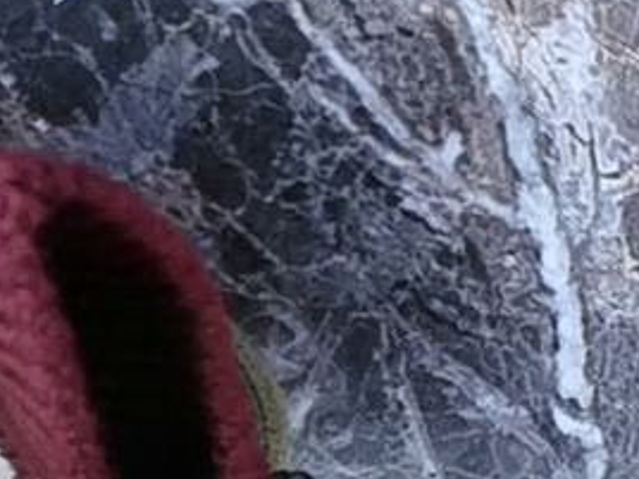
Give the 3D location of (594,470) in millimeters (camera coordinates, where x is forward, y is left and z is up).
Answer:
(134, -49, -40)

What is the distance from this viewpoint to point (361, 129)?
0.12 metres

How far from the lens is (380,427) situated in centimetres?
12.9

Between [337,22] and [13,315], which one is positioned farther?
[337,22]

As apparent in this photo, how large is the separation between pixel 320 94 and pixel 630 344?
0.07m

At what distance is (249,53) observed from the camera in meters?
0.12

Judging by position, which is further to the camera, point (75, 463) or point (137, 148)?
point (137, 148)

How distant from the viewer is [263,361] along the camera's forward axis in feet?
0.41

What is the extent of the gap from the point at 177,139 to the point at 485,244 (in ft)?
0.16

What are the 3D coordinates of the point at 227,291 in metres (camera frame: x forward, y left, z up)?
(0.123, 0.014, -0.008)

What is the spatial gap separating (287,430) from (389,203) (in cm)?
3.9

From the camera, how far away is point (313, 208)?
0.399 feet

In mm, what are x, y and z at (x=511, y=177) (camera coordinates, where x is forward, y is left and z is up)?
(123, -30, 9)

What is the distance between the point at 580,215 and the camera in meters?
0.12

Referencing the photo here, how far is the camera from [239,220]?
12.1cm

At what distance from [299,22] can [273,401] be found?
0.189 feet

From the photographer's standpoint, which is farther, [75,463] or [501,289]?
[501,289]

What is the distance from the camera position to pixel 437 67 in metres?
0.12

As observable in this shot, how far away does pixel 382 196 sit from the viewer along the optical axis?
122 mm

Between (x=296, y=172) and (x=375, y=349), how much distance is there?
3.0 centimetres

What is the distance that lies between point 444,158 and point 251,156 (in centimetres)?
2.9
